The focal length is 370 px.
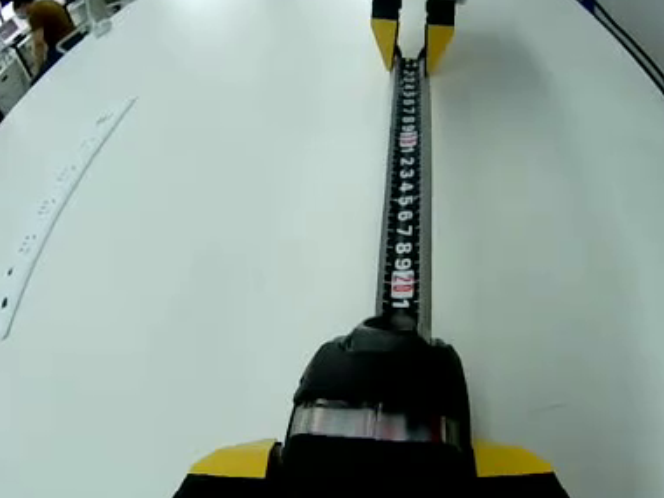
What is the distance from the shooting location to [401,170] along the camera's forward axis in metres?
0.212

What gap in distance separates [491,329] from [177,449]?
164mm

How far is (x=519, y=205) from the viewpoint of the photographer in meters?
0.192

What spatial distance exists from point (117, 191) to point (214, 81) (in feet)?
0.501

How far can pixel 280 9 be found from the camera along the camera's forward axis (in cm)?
45.0

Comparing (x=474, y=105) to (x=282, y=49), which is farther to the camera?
(x=282, y=49)

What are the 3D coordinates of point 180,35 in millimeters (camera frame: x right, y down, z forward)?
(-249, -332, 481)

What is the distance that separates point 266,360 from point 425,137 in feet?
0.540

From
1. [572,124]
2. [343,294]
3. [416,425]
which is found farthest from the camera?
[572,124]

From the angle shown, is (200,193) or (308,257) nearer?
(308,257)

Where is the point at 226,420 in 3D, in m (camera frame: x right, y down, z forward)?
(-0.052, 0.079, 0.157)

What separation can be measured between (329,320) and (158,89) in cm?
35.8

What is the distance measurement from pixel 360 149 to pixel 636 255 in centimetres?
18.6

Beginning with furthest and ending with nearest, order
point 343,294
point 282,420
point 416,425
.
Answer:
1. point 343,294
2. point 282,420
3. point 416,425

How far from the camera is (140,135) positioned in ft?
1.042

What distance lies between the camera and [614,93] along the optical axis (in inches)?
9.55

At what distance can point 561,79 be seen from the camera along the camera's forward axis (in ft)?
0.852

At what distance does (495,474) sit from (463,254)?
0.126 meters

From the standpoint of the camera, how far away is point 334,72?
1.003 feet

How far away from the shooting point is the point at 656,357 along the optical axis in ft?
0.414

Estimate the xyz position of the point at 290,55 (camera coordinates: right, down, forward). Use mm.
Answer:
(-48, -199, 345)

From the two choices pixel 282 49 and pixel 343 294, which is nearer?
pixel 343 294

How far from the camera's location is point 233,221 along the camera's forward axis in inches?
8.83
